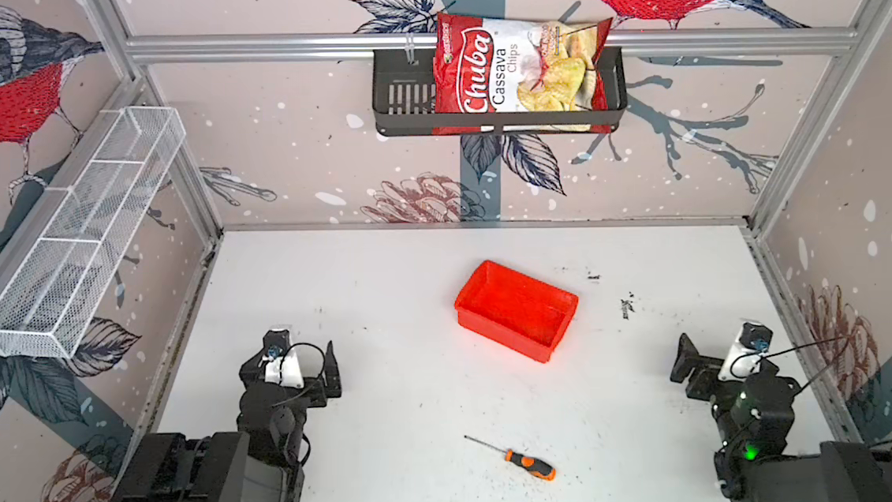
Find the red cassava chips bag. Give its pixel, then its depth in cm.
(484, 63), 89.0 cm
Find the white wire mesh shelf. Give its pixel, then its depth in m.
(100, 209), 0.827 m
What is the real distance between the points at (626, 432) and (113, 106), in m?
0.975
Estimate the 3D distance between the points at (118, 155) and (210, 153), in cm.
23.7
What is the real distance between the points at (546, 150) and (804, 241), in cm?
53.7
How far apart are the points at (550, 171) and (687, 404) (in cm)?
52.6
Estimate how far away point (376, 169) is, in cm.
117.3
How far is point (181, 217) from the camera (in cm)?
117.9
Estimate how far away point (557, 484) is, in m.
0.876
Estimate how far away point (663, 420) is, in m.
0.955
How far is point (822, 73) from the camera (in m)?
1.003
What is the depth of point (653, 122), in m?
1.100
